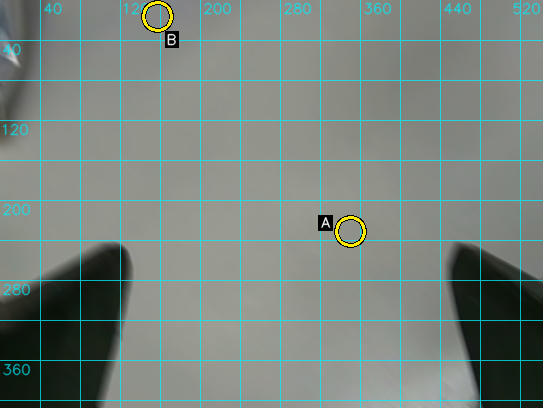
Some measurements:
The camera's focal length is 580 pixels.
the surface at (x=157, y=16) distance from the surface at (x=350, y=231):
9.9 inches
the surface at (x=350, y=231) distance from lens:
14.7 inches
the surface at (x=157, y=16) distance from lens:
18.9 inches
